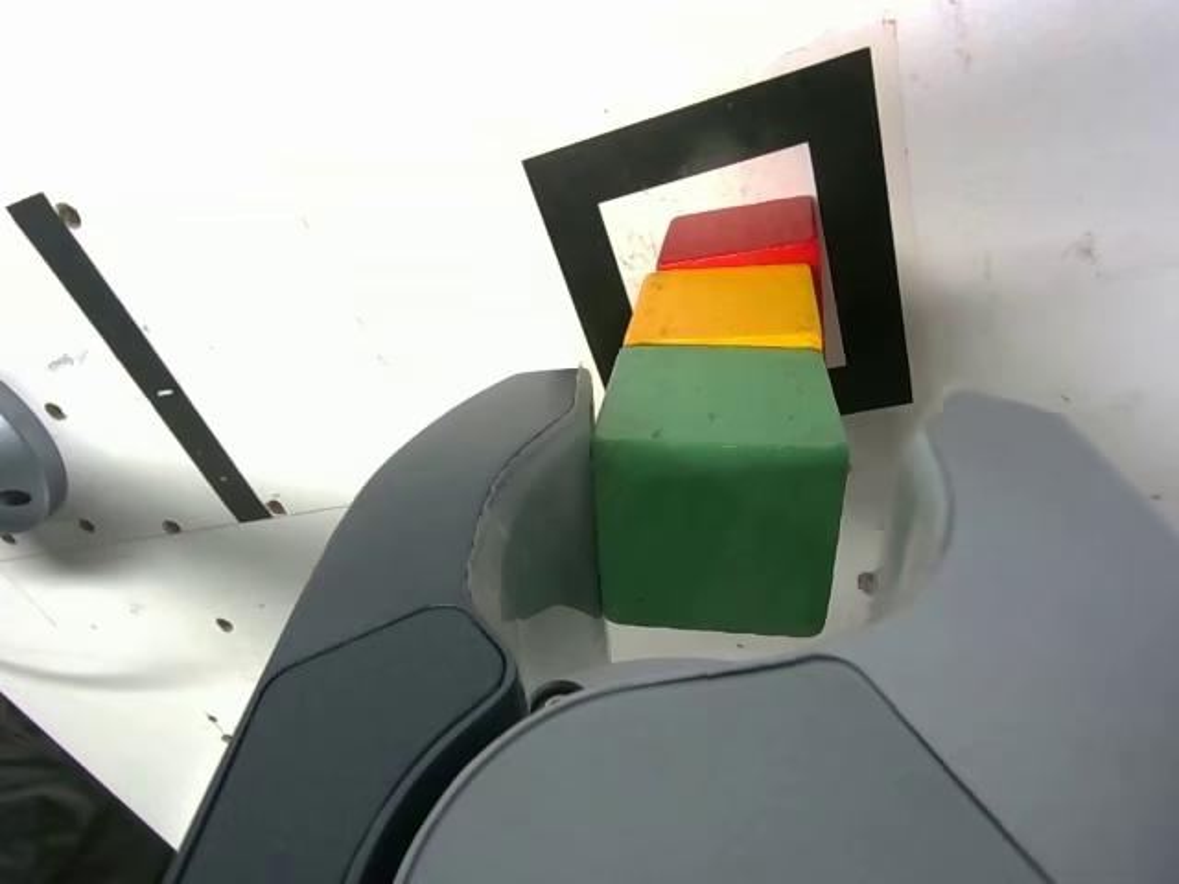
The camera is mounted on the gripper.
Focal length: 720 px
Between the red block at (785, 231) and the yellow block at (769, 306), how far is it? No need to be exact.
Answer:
4 centimeters.
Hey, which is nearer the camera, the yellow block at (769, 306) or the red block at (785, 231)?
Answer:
The yellow block.
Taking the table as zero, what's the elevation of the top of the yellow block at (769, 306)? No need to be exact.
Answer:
8 centimeters.
